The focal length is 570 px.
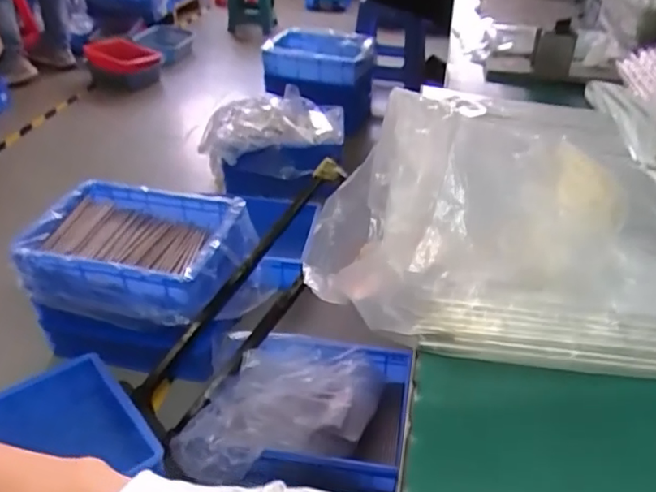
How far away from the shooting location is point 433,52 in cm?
245.1

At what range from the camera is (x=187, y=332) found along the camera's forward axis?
1229 millimetres

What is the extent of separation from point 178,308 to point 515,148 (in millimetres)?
883

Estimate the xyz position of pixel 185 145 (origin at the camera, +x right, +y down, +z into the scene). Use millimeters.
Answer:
(-563, -399, 2303)

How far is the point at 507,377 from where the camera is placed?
1.335 ft

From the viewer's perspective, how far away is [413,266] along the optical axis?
379mm

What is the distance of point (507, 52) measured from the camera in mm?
905

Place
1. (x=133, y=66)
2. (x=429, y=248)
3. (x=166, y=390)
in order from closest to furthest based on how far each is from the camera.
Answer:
(x=429, y=248) → (x=166, y=390) → (x=133, y=66)

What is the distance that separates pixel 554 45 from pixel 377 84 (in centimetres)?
159.9

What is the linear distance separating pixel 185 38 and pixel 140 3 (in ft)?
0.898

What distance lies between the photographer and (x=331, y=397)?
43.73 inches

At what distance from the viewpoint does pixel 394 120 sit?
417mm

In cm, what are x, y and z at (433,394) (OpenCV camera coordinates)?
(8.2, 11.6, 43.6)

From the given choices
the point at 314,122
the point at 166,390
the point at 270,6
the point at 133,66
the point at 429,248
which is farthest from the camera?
the point at 270,6

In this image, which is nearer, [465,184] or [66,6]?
[465,184]

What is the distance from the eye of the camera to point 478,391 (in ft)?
1.376

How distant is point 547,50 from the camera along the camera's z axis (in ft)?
2.741

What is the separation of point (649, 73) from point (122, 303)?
3.389ft

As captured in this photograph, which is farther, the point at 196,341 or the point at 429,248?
the point at 196,341

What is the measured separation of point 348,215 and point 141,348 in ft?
2.840

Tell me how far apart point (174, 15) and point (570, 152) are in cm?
259.4

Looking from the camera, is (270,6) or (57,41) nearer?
(57,41)

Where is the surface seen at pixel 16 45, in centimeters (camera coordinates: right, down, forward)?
(-112.3, -72.5, 214.3)
